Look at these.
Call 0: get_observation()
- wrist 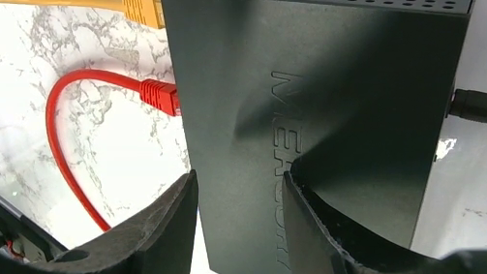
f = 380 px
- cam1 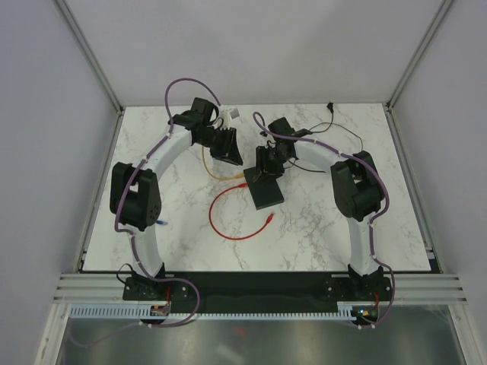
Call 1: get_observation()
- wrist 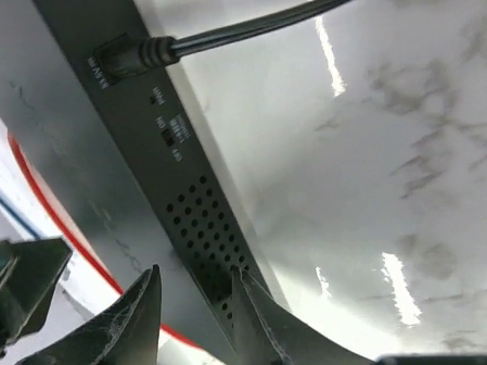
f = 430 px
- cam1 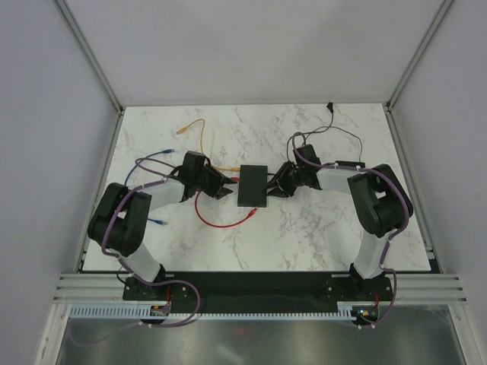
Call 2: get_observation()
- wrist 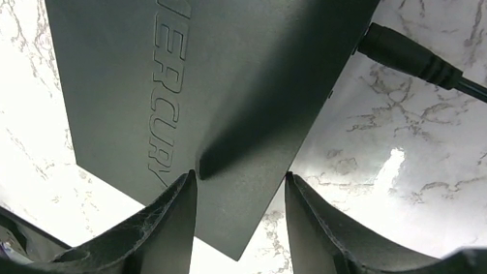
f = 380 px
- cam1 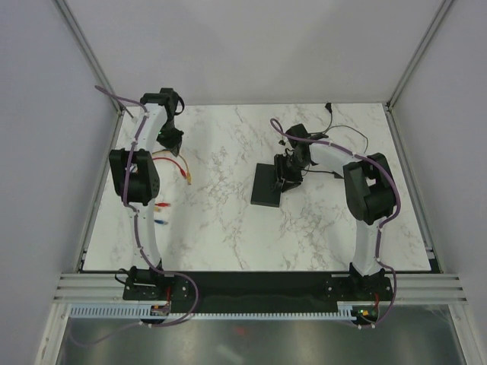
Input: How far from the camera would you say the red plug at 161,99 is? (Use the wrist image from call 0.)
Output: About 0.179 m.
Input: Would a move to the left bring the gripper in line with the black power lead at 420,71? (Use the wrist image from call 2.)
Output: No.
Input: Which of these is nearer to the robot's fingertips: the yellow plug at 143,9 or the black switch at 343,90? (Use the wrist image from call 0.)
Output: The black switch.
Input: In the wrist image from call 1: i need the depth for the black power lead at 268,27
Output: About 0.083 m.
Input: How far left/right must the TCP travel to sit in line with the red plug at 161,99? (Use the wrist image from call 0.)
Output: Left by 0.037 m.
